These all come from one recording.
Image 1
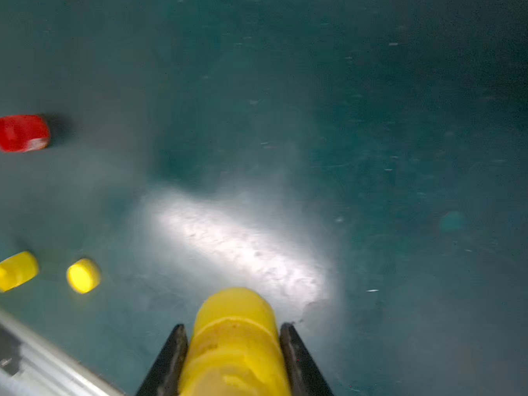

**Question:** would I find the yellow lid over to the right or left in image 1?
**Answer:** left

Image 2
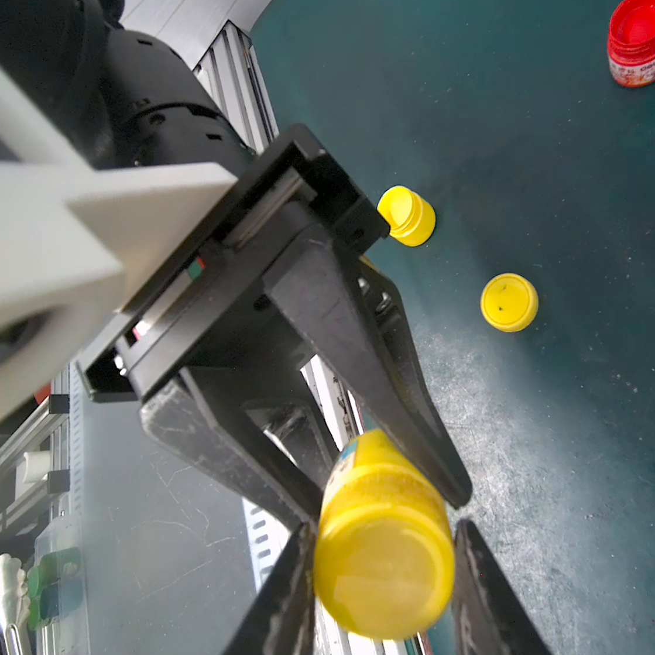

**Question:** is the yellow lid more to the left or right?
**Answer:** right

